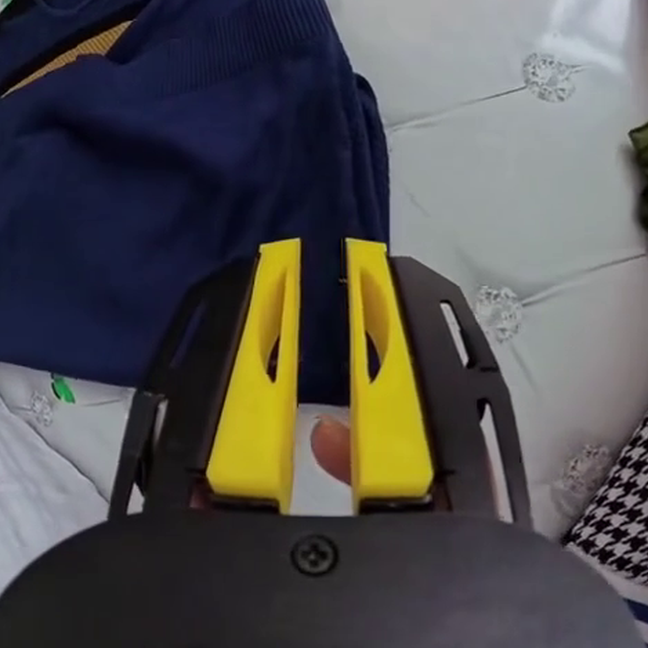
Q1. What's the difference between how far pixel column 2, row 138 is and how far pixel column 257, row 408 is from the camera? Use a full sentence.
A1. From the viewpoint, pixel column 2, row 138 is farther than pixel column 257, row 408 by approximately 22 centimetres.

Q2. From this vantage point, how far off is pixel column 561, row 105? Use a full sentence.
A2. Seen from the camera, pixel column 561, row 105 lies at a depth of 18 centimetres.

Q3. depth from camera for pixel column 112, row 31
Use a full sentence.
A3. From the lens, pixel column 112, row 31 is about 25 centimetres away.

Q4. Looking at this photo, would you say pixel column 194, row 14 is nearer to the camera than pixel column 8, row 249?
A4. yes

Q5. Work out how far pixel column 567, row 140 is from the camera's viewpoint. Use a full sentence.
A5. From the lens, pixel column 567, row 140 is about 19 centimetres away.

